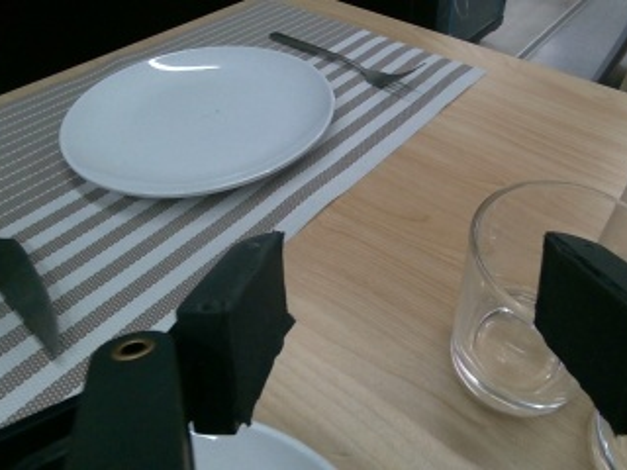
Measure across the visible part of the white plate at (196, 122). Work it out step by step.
True span ≈ 19.6 cm
Edge pixels: (60, 144), (333, 99)
Apparent span = sqrt((333 - 60)^2 + (144 - 99)^2) = 277 px
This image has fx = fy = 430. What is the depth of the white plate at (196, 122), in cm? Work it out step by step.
Depth = focal length * true span / apparent span = 430 * 19.6 / 277 = 30.4 cm
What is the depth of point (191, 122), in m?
0.336
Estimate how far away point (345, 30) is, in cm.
46.3
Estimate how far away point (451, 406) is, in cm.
19.8
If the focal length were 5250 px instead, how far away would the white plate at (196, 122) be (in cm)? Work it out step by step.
Depth = focal length * true span / apparent span = 5250 * 19.6 / 277 = 371.5 cm
